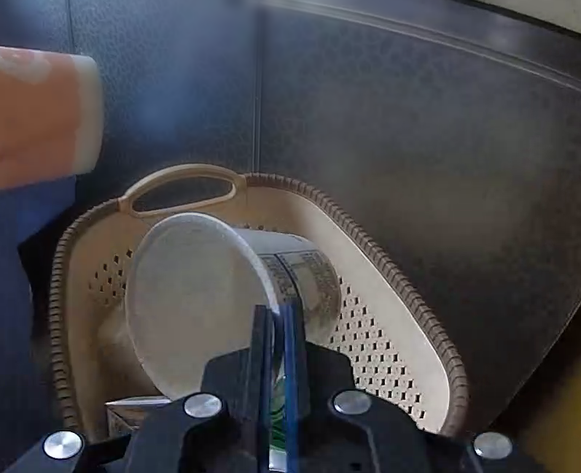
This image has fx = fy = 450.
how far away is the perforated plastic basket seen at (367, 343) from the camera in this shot ~349 millimeters.
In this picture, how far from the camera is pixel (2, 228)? ~372 millimeters.
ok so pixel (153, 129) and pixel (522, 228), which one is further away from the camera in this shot Pixel (153, 129).
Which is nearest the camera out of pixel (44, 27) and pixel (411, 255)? Pixel (411, 255).
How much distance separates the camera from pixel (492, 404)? ~458 millimeters.
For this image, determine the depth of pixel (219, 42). ~430 millimeters.
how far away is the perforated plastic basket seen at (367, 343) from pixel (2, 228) ~356 millimeters.
